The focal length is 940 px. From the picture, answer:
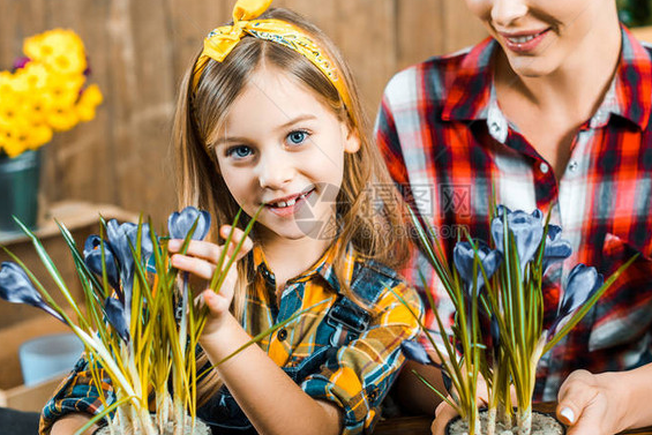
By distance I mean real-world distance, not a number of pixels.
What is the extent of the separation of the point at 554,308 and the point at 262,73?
1.57 feet

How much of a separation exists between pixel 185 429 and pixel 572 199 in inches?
31.6

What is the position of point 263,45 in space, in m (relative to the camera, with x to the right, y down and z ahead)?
(-0.08, -0.23, 1.24)

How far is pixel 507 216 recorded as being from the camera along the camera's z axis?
926 millimetres

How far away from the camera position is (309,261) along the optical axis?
4.39 feet

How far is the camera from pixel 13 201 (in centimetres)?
257

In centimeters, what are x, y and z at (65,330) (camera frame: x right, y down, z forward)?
(-75, 33, 278)

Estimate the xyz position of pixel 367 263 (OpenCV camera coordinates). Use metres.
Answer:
(0.06, 0.07, 1.34)

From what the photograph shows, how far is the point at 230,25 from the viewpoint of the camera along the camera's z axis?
4.24ft

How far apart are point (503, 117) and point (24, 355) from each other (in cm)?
145

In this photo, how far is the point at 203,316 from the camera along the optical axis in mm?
980

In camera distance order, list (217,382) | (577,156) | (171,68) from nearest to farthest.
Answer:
1. (217,382)
2. (577,156)
3. (171,68)

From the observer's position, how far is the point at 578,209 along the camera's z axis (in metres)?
1.52

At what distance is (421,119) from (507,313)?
2.28 feet

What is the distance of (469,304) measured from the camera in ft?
3.13

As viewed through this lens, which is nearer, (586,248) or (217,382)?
(217,382)

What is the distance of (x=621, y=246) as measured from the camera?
1.51m

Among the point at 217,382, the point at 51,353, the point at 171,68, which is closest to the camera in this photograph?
the point at 217,382

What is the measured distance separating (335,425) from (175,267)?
1.04 ft

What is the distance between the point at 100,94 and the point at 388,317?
1.83 metres

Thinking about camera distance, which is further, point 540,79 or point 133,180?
point 133,180

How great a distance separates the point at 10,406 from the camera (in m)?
2.21

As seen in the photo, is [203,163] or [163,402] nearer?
[163,402]
